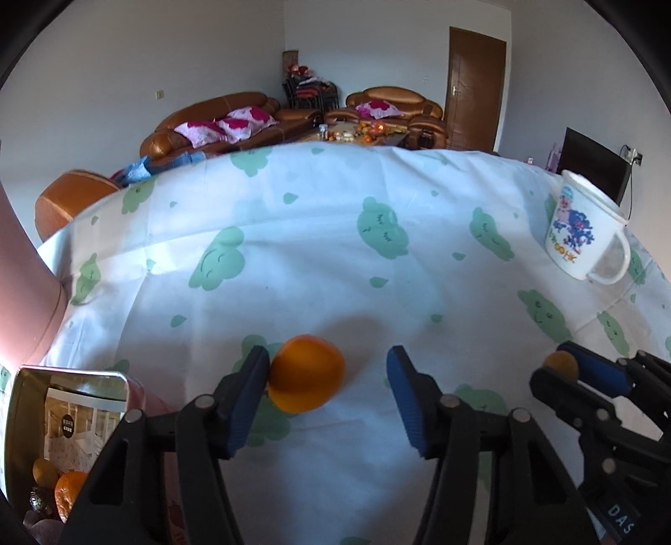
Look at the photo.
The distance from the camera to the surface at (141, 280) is 19.2 centimeters.
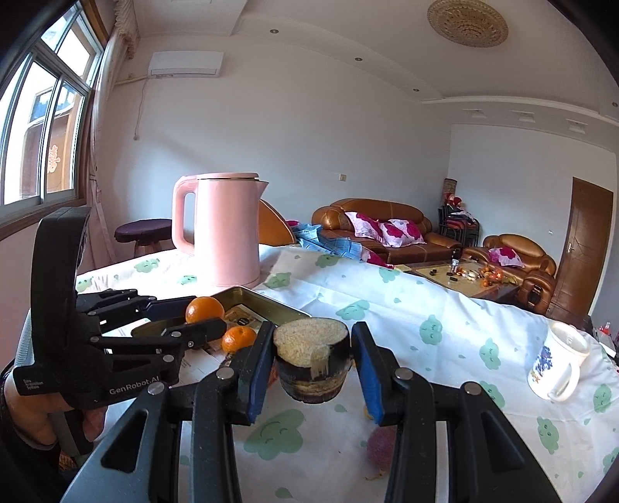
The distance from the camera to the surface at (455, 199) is 360.9 centimeters.
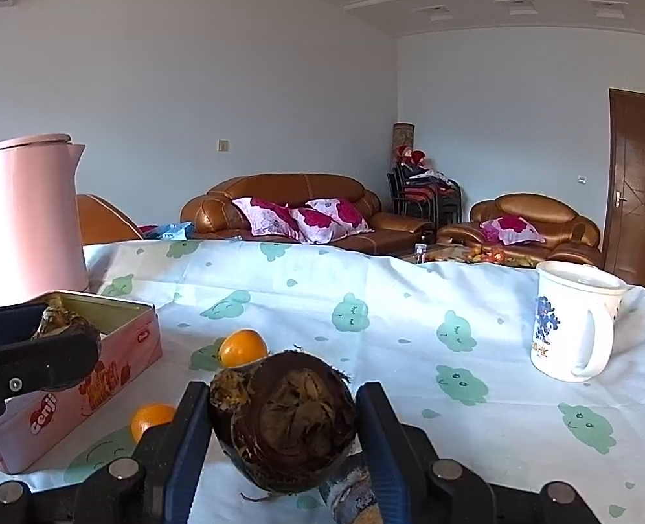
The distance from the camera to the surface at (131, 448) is 20.8 centimeters.
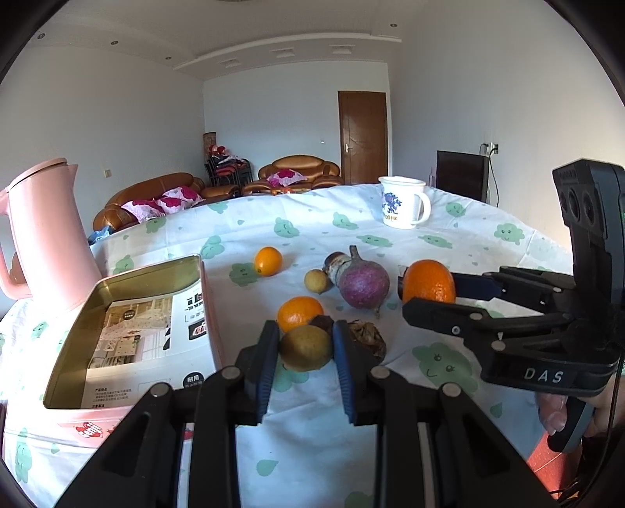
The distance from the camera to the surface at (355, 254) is 23.7 centimeters.
